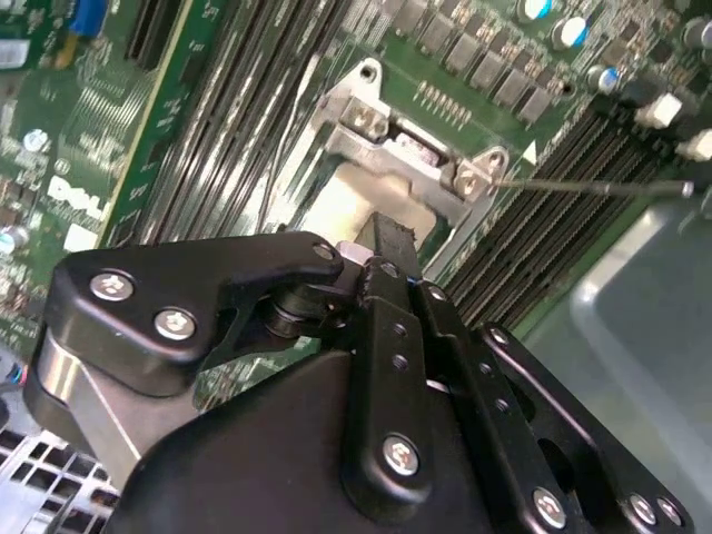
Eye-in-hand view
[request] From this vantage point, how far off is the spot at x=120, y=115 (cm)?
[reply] 15.9 centimeters.
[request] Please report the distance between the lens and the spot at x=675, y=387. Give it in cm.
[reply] 13.4 centimeters.
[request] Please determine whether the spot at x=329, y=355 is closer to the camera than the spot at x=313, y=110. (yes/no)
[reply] Yes.
